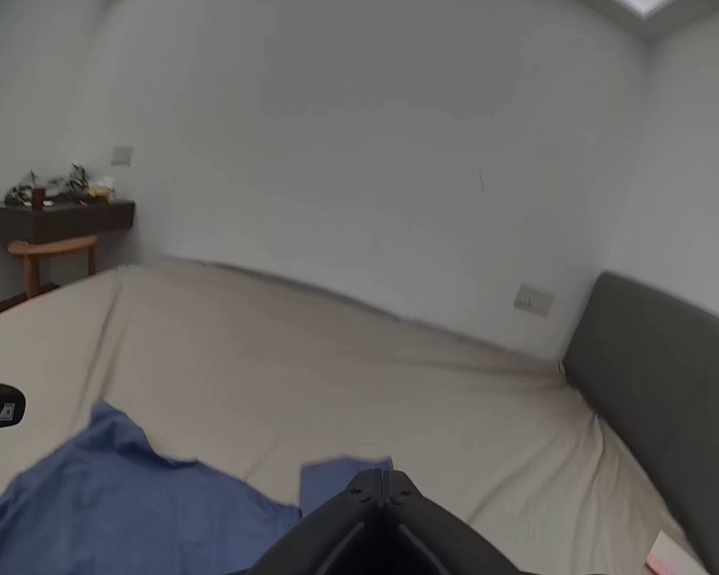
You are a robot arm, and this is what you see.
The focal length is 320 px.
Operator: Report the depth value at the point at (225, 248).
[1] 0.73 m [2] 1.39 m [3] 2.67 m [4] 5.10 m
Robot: [2] 1.39 m
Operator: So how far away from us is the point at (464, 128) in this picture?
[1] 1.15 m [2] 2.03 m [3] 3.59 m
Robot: [1] 1.15 m
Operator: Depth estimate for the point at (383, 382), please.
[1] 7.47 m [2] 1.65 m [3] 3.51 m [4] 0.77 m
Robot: [4] 0.77 m
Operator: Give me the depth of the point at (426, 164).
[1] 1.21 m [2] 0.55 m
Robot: [1] 1.21 m
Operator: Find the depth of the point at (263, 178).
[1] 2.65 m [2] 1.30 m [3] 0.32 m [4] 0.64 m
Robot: [2] 1.30 m
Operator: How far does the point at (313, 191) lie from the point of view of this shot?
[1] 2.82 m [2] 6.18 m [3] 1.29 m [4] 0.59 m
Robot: [3] 1.29 m
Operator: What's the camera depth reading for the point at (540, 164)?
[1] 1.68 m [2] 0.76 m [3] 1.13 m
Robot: [3] 1.13 m
